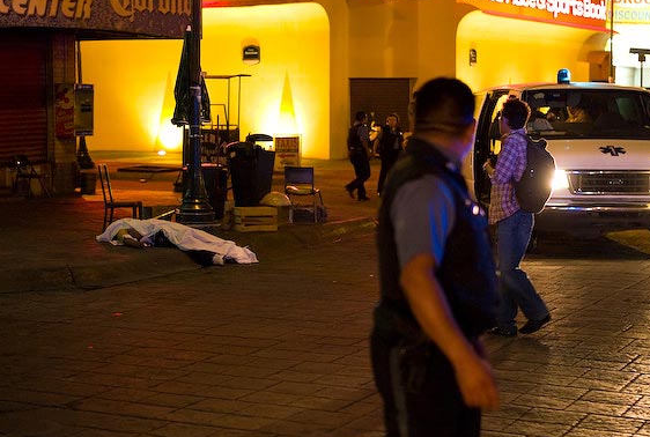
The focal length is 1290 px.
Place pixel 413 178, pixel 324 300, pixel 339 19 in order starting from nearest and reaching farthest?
pixel 413 178
pixel 324 300
pixel 339 19

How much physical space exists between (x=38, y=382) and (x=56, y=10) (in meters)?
12.4

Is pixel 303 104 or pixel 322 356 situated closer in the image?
pixel 322 356

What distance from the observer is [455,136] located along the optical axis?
4507 mm

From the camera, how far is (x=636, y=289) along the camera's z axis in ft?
43.0

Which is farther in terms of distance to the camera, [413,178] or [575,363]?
[575,363]

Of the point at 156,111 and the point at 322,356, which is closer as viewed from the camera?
the point at 322,356

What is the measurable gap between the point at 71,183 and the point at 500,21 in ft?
65.8

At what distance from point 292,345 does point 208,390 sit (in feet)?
5.58

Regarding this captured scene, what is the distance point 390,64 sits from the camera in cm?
3449

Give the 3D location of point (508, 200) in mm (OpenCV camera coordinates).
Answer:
(1426, -139, 10113)

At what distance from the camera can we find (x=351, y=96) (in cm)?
3465

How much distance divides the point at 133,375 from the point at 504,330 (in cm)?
311

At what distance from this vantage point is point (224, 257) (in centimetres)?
1501

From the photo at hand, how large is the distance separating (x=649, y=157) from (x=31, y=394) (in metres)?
9.71

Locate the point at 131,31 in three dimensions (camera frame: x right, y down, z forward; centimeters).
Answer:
(-328, -316, 2173)

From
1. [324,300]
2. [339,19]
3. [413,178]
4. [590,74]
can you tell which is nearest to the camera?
[413,178]

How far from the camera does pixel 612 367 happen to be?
9.22 m

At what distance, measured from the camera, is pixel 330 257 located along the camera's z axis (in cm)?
1594

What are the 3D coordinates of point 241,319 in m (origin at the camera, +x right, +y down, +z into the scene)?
(-0.73, 0.88, 11.21)

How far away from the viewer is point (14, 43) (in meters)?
21.4

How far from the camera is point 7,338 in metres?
10.3

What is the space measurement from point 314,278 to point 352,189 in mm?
9373
